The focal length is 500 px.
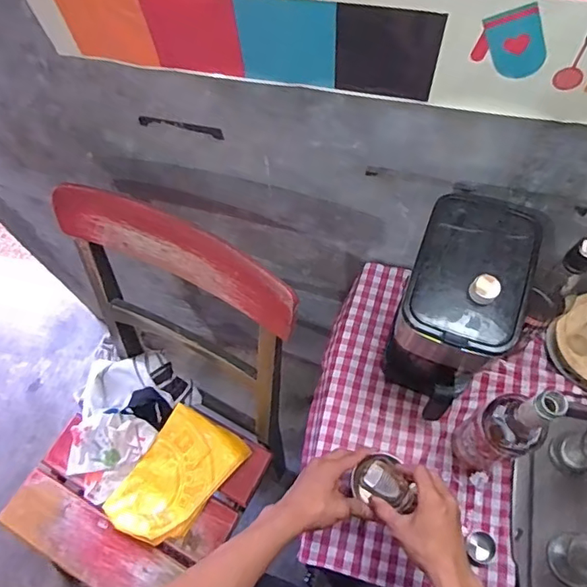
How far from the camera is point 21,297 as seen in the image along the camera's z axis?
5.310 feet

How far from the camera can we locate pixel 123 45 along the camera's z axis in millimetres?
590

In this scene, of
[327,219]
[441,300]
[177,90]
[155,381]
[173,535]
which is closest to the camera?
[441,300]

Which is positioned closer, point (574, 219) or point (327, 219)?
point (574, 219)

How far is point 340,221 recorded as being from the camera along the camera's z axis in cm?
80.7

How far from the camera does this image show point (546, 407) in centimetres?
50.8

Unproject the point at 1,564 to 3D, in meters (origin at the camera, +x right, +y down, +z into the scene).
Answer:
(-0.749, 0.697, 1.287)

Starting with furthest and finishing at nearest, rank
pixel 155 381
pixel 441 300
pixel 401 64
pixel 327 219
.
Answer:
pixel 155 381 > pixel 327 219 > pixel 441 300 > pixel 401 64

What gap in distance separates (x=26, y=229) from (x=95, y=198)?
0.456 meters

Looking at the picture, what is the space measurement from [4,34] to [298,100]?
0.375m

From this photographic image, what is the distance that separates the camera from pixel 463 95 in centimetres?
53.7

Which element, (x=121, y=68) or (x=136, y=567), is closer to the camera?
(x=121, y=68)

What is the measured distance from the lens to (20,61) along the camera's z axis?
65.4cm

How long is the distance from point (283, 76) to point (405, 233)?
1.072 ft

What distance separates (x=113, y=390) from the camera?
1040 mm

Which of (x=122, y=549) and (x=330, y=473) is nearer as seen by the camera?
(x=330, y=473)

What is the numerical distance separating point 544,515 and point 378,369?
303 mm

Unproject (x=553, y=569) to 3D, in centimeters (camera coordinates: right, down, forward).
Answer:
(34.8, 36.9, 67.0)

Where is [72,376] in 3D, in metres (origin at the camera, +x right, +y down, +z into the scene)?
(-0.669, 0.250, 1.516)

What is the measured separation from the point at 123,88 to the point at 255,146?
0.188 metres

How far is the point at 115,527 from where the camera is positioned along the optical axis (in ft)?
3.037

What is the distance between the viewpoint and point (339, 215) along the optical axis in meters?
0.792

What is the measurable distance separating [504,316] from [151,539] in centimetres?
72.3
